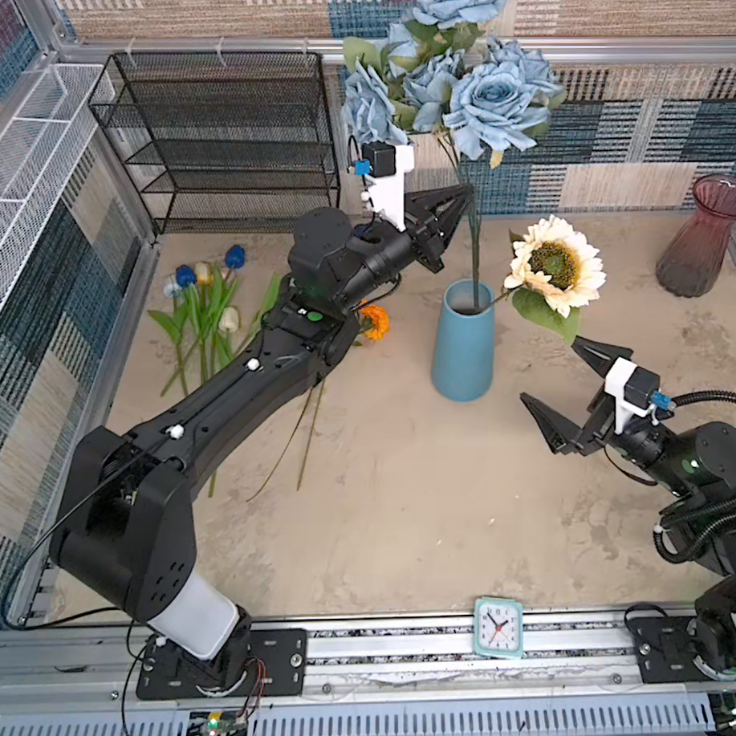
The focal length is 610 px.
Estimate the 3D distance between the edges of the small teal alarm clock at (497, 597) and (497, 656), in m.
0.064
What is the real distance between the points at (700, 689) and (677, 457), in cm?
32.5
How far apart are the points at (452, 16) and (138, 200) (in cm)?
84.9
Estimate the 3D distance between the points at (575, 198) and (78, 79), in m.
0.925
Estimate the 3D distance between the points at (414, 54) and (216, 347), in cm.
63.2
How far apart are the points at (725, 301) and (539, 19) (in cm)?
60.0
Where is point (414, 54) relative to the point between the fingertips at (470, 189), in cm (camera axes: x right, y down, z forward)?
-6.5, -12.6, -8.3
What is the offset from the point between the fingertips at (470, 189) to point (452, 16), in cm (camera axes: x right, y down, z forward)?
-2.8, -14.8, -12.3
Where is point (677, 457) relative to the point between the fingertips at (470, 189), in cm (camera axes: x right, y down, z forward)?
21.1, 29.3, -6.9
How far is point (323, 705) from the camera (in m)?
0.721
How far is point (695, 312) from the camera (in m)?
1.101
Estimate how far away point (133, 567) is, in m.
0.440
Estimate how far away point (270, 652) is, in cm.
74.8
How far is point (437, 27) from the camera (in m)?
0.605
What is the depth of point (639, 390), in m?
0.616
